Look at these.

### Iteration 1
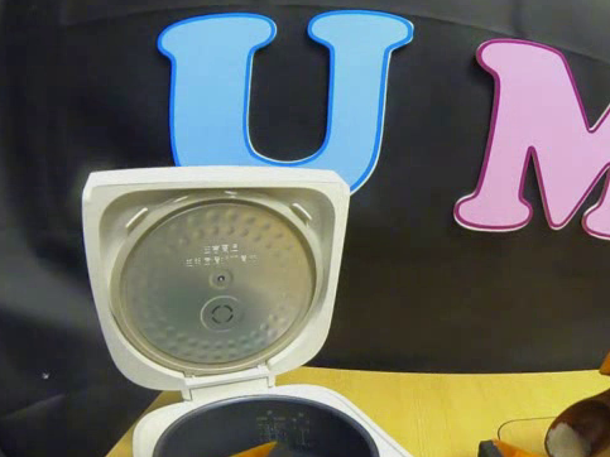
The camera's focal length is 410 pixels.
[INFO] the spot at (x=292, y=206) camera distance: 0.377 m.
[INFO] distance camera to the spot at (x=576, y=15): 0.404 m.
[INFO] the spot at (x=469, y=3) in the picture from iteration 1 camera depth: 0.431 m.
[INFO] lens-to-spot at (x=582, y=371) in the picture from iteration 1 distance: 0.640 m.

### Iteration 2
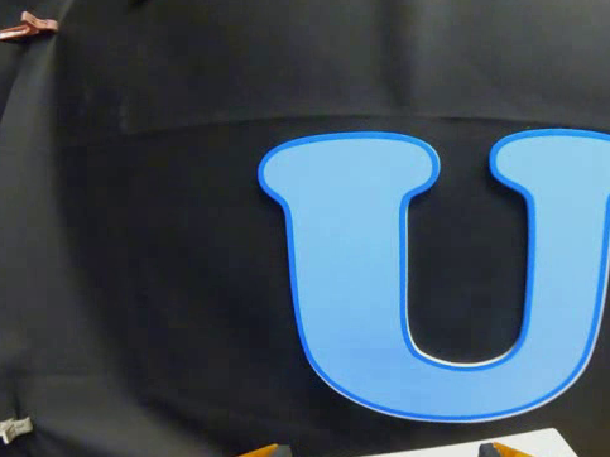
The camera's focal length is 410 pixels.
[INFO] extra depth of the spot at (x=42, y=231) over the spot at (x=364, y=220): 0.153 m.
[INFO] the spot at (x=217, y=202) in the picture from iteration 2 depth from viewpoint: 0.412 m.
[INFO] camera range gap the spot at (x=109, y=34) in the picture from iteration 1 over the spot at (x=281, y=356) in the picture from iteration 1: 0.065 m.
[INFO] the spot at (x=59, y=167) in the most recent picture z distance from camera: 0.511 m.
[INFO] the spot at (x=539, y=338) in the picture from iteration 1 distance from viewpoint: 0.610 m.
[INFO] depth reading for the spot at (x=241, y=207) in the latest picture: 0.402 m.
